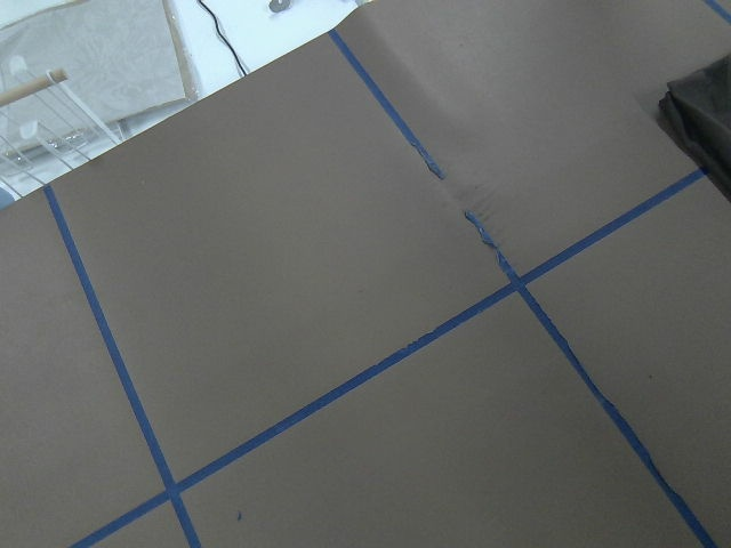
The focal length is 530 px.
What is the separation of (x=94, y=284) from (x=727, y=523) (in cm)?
67.3

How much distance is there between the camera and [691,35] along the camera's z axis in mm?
619

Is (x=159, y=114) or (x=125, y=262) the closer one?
(x=125, y=262)

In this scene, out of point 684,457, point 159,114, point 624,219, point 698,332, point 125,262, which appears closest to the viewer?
point 684,457

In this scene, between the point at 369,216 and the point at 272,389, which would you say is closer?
the point at 272,389

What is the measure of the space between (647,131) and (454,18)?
26.8 centimetres

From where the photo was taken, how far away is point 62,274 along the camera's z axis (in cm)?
60.7

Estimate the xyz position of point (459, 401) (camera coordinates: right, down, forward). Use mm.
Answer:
(92, 122, 522)

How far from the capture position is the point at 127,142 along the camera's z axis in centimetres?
65.1

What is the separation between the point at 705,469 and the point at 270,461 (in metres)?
0.405

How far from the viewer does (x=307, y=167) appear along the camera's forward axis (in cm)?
61.6

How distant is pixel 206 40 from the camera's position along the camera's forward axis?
0.818 metres

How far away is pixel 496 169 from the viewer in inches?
23.32

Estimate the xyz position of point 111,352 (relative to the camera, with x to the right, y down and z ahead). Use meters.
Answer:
(-0.275, 0.081, 0.572)

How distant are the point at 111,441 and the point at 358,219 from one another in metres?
0.346

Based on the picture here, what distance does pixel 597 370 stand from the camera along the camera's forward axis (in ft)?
1.695

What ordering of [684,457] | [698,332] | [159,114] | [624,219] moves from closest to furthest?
[684,457] → [698,332] → [624,219] → [159,114]

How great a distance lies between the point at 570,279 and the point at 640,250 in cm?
7.8

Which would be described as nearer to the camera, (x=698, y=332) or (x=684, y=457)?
(x=684, y=457)

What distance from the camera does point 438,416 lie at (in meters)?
0.519

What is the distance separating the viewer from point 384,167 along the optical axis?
0.607 m

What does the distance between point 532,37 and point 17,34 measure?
0.788m

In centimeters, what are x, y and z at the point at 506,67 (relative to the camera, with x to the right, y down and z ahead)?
(16.7, -24.9, 63.1)
